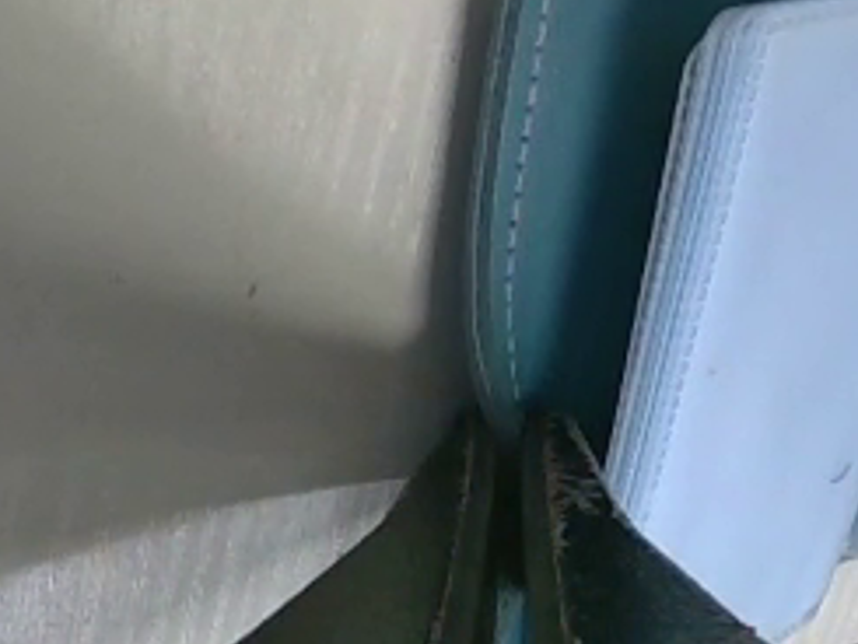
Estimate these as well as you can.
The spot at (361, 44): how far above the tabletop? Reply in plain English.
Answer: The spot at (361, 44) is 0.0 in above the tabletop.
